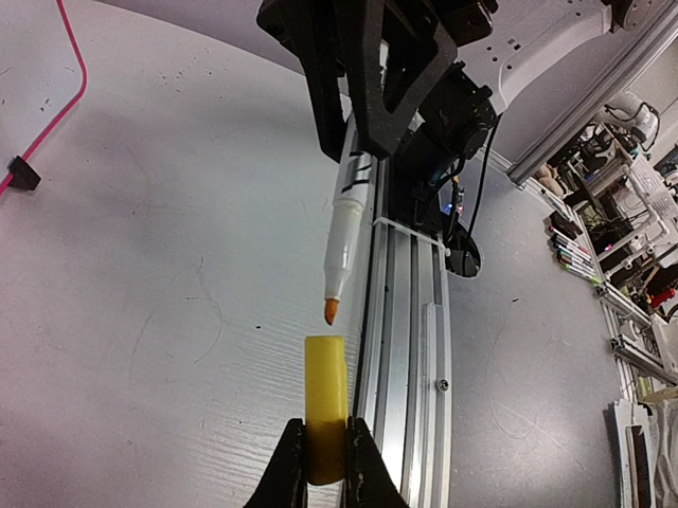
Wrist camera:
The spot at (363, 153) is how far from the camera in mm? ~110 mm
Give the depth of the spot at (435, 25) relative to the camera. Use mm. ~127 mm
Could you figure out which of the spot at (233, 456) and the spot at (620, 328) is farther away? the spot at (620, 328)
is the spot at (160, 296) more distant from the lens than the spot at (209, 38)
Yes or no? no
